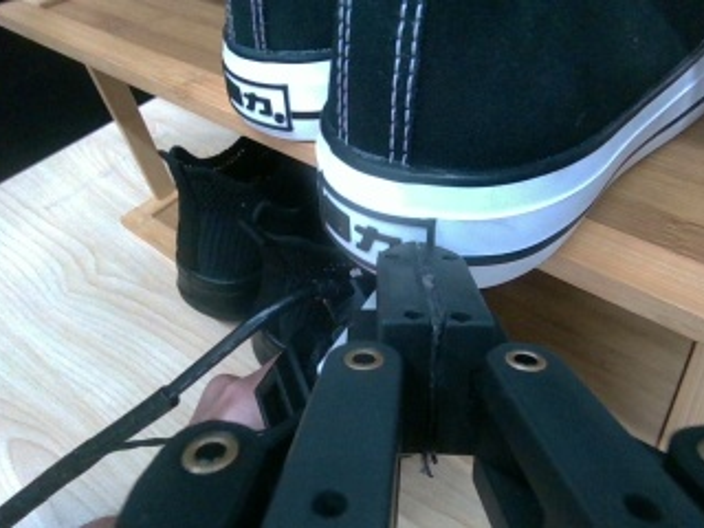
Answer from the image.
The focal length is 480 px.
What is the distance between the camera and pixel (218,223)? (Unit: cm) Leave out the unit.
30.0
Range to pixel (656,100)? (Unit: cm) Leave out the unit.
12.5
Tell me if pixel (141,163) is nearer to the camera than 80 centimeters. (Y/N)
Y
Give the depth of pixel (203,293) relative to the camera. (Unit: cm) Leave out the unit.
32.9
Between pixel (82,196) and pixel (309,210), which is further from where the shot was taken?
pixel (82,196)
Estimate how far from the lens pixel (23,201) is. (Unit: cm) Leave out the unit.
48.2
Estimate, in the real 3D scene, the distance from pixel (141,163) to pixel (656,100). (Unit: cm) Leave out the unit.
39.9
